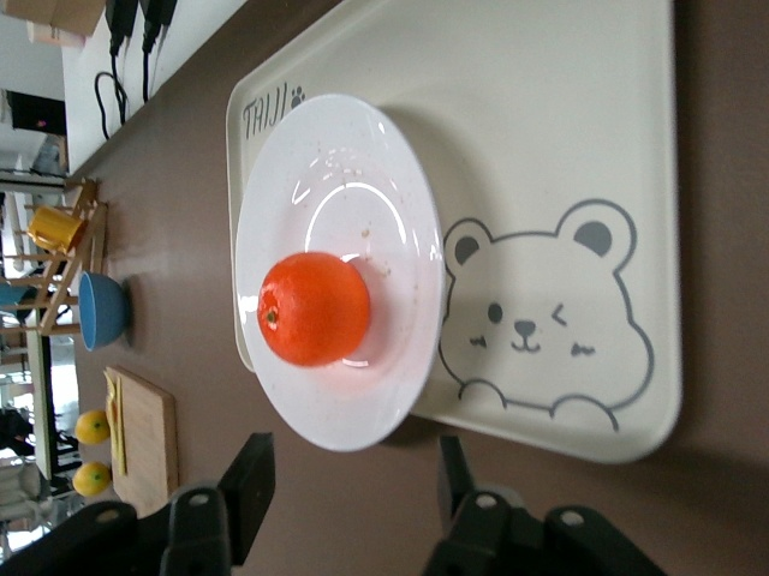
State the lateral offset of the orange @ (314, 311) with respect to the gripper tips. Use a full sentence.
The lateral move that lines the hand up with the orange @ (314, 311) is 2.9 cm to the left.
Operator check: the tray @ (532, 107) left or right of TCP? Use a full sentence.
To center on the tray @ (532, 107), the arm must translate right.
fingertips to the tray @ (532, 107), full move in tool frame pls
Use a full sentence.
In the end effector's own frame, reaching the tray @ (532, 107) takes a move of 8.2 cm to the right, 14.0 cm up and 7.5 cm forward.
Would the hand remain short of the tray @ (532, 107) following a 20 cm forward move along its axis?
No.
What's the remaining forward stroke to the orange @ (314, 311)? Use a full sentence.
Projected onto the approach axis, the distance from the fingertips to the orange @ (314, 311) comes to 10.3 cm.
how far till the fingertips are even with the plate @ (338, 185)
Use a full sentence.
Ignoring sideways offset, the plate @ (338, 185) is ahead of the fingertips along the gripper's pointing direction by 18.1 cm.
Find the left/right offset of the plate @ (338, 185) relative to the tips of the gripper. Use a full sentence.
Compared with the fingertips, the plate @ (338, 185) sits off to the side by 2.3 cm to the left.
